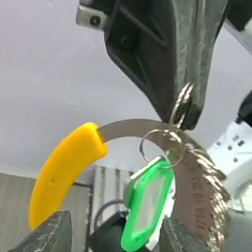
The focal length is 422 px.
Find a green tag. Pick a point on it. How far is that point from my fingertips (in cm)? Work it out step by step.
Where the fingertips would meet: at (114, 222), depth ~ 14.9 cm
Green tag: at (146, 204), depth ~ 17.2 cm
Ahead = object depth - fingertip depth = 17.2 - 14.9 = 2.3 cm
Right of the fingertips ~ 1.3 cm
Down from the fingertips ~ -0.5 cm
Straight-line distance = sqrt(ahead**2 + right**2 + down**2) = sqrt(2.3**2 + 1.3**2 + (-0.5)**2) = 2.7 cm
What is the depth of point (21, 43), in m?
0.701
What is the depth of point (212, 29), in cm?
18.0
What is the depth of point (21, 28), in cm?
68.5
